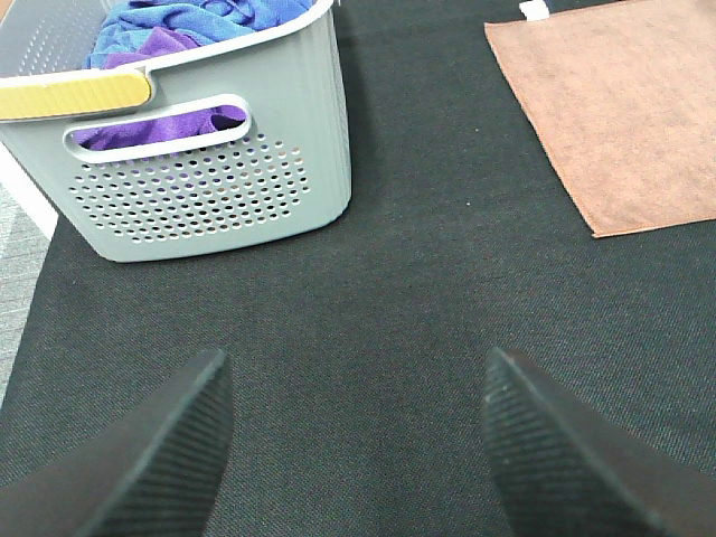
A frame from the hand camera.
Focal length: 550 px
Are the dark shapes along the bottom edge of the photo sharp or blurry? They look blurry and out of focus.
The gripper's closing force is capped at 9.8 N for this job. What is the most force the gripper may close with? 9.8 N
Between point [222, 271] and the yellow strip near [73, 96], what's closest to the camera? yellow strip near [73, 96]
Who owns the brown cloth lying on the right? The photo can't tell me who owns it.
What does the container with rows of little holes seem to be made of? Plastic
